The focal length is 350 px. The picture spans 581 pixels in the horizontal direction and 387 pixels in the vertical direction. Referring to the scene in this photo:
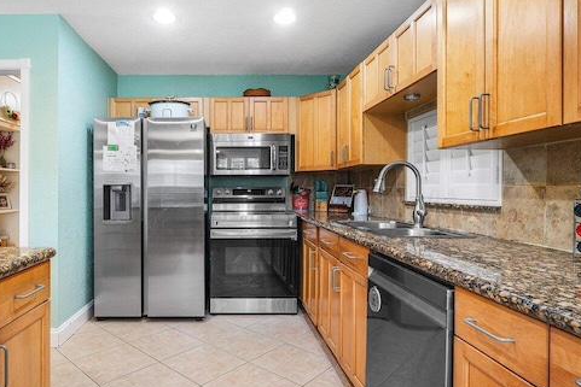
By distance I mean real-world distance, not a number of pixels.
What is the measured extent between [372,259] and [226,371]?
1.24m

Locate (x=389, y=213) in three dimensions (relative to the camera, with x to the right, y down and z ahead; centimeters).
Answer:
(82, 18, 304)

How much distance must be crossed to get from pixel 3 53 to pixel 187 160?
155cm

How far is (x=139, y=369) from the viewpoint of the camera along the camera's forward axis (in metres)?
2.08

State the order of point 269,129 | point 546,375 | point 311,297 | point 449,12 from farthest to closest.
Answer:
point 269,129, point 311,297, point 449,12, point 546,375

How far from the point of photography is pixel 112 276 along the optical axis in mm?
2867

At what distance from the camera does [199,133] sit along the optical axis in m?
3.01

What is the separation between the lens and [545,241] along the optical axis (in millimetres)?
1566

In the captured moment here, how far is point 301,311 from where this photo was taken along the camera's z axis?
3282 mm

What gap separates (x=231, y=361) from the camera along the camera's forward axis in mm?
2238

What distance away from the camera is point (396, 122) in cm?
283

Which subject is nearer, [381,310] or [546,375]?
[546,375]

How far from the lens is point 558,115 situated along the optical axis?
1159 millimetres

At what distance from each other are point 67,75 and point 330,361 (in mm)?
2874

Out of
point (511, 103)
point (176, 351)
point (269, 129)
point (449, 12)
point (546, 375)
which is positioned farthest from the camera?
point (269, 129)

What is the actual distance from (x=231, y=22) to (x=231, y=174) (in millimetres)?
1343

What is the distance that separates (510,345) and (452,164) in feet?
5.20

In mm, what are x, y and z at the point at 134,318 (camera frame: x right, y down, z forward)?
(-1412, 1136, 2937)

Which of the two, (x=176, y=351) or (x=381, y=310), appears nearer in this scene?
(x=381, y=310)

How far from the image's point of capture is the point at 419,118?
2627mm

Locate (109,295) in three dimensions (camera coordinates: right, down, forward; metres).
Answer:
(-1.60, 0.90, 2.85)

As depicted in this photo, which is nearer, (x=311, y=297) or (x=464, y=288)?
(x=464, y=288)

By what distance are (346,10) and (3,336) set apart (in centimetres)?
275
